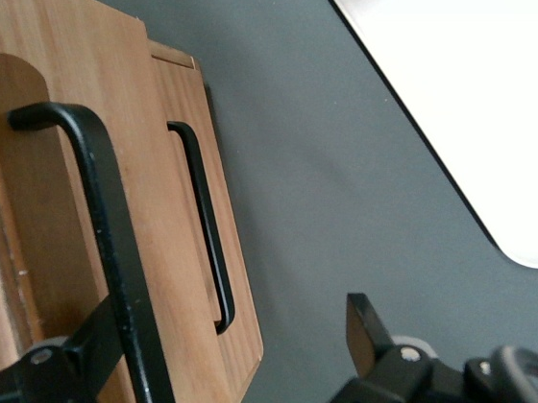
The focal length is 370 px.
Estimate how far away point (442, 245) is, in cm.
35.2
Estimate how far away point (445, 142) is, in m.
0.34
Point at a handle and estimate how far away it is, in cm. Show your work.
Location: (185, 131)
Opposite edges: (180, 122), (228, 325)
Span in the image = sqrt((228 - 180)**2 + (325 - 122)**2) = 209 px
Physical span ~ 15.8 cm
Distance = focal length * physical span / span in the image = 370 * 15.8 / 209 = 28.0 cm
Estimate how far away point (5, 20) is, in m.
0.15
